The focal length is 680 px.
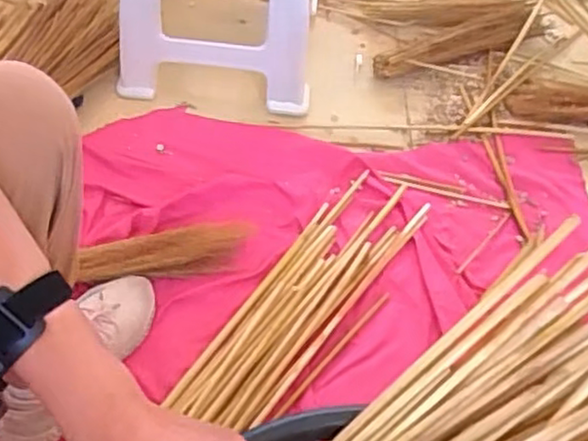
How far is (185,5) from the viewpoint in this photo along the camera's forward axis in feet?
4.250

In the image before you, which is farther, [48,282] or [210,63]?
[210,63]

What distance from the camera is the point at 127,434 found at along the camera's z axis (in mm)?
372

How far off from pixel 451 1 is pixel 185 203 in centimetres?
70.5

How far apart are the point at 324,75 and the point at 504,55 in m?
0.327

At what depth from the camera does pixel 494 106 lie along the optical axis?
1153 mm

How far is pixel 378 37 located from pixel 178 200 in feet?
1.771

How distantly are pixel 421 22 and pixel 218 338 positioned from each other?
75.8 cm

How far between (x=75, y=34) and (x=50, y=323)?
2.784ft

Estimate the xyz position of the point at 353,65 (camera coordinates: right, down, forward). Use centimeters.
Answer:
(10.4, -28.5, 121.8)

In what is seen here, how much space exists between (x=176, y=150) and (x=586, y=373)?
0.657 m

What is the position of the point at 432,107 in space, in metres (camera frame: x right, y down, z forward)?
(0.229, -0.197, 1.167)

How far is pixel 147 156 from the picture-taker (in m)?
1.020

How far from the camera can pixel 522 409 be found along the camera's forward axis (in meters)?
0.582

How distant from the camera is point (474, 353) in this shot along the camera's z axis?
0.594m

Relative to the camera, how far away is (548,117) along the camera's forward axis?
1.146m

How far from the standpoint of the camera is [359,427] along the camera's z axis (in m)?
0.603

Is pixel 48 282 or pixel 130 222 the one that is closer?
pixel 48 282

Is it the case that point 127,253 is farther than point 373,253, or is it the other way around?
point 373,253

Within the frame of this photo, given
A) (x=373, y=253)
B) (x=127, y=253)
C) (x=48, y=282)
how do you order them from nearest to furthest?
1. (x=48, y=282)
2. (x=127, y=253)
3. (x=373, y=253)

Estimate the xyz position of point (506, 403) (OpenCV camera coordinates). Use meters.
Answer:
(0.168, 0.144, 0.584)

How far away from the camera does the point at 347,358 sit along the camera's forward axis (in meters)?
0.878

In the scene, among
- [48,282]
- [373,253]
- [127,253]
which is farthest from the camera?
[373,253]
